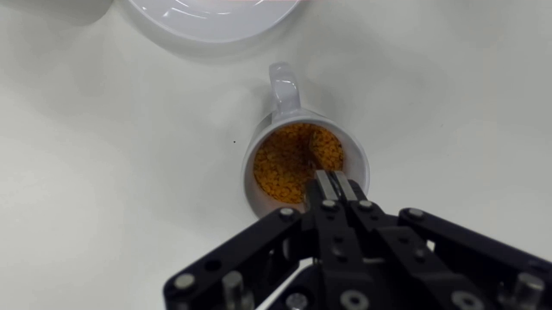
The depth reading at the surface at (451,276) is 0.077 m.
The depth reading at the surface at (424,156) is 0.304 m.
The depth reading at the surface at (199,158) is 0.302 m.
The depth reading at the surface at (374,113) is 0.292 m.
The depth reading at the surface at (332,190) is 0.139 m.
